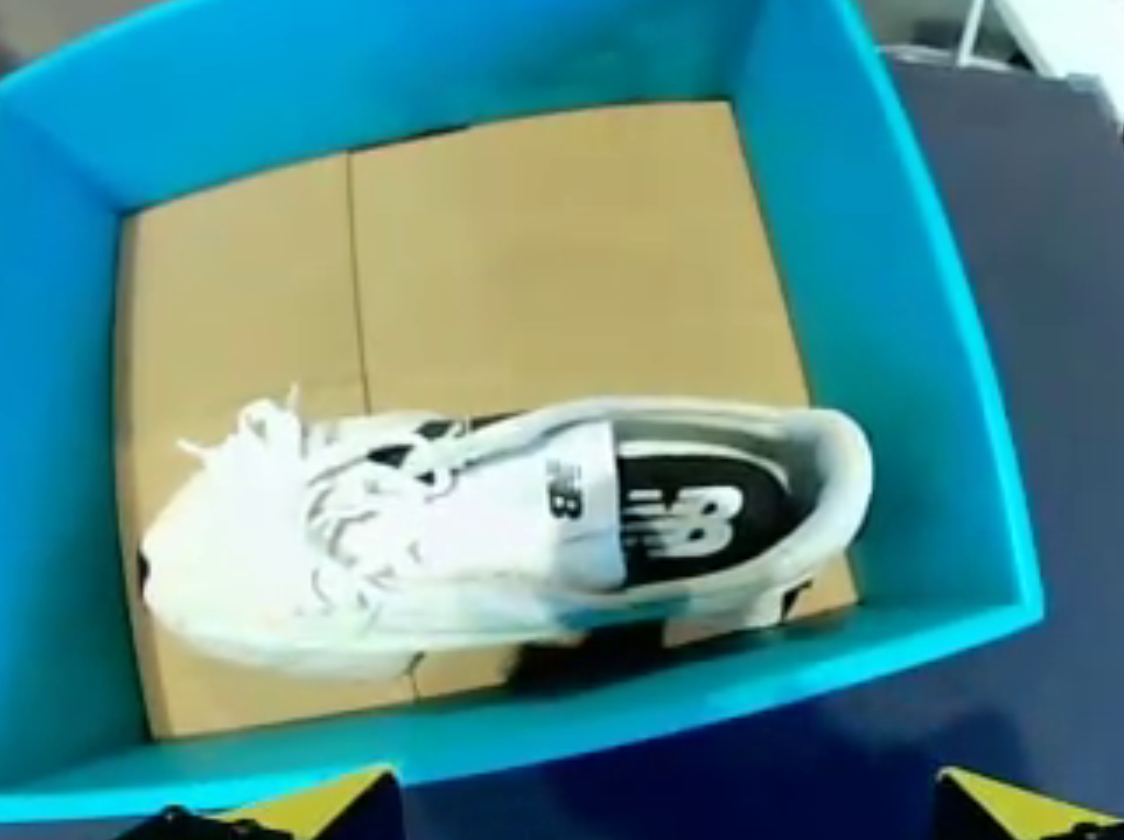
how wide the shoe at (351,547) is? ~0.077m
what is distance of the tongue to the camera ~0.227m
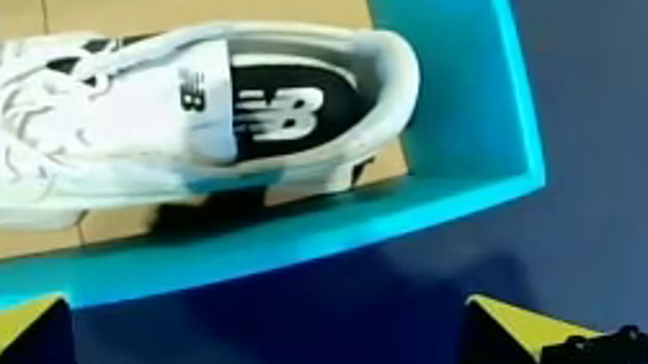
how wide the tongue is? ~0.040m
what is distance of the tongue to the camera ~0.227m
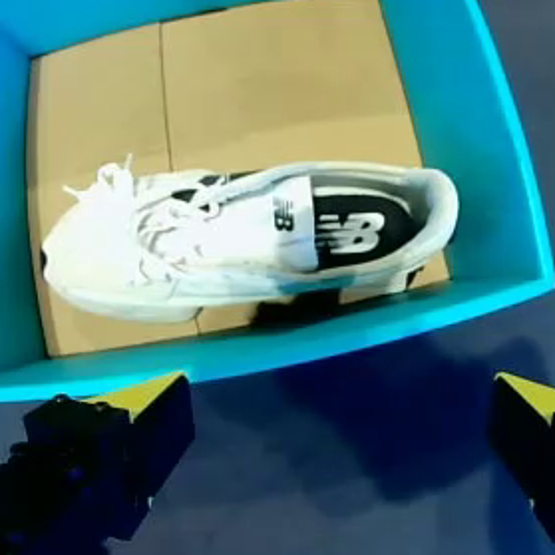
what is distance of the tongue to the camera ~0.227m
